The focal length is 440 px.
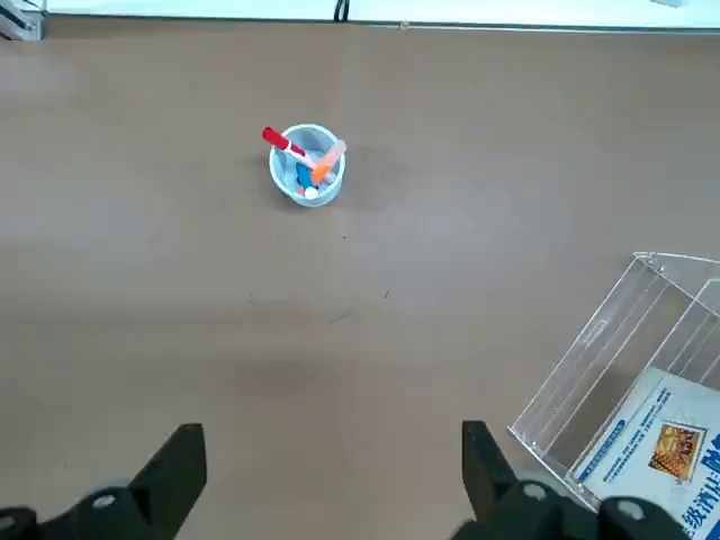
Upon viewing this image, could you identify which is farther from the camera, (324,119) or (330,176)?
(324,119)

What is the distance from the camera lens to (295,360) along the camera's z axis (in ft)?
2.03

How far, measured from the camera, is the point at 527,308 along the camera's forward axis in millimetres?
621

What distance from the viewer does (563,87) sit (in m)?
0.62

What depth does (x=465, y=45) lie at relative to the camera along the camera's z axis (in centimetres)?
61.5

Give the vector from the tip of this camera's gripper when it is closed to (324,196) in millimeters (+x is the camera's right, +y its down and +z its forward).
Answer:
(-36, -146, 372)

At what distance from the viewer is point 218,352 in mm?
619

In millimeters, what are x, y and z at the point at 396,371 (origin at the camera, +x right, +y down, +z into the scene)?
(50, 142, 621)

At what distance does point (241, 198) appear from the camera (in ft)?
2.02

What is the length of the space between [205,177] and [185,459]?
551mm

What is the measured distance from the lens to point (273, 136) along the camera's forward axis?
1.615 ft

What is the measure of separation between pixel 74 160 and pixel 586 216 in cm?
73.3

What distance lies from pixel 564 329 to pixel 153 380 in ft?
1.94

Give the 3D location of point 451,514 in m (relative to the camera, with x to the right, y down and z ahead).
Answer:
(0.130, 0.351, 0.625)

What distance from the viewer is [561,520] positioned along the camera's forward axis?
8.7 centimetres

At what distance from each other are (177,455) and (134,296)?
0.56 meters

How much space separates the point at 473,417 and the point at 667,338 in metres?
0.30

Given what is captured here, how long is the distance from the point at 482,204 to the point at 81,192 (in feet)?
1.87

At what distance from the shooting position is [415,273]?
619mm

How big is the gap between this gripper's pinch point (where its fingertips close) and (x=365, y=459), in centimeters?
51.5

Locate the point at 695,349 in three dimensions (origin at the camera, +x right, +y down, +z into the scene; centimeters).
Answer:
(48.1, 11.1, 62.1)

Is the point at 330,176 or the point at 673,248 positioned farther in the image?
the point at 673,248

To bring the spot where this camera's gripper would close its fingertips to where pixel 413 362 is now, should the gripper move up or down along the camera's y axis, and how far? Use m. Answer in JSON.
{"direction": "down", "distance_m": 0.075}

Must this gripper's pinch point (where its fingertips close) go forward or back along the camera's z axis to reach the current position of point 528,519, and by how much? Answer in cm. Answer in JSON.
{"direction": "back", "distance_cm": 6.9}

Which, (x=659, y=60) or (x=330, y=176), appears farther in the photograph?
(x=659, y=60)
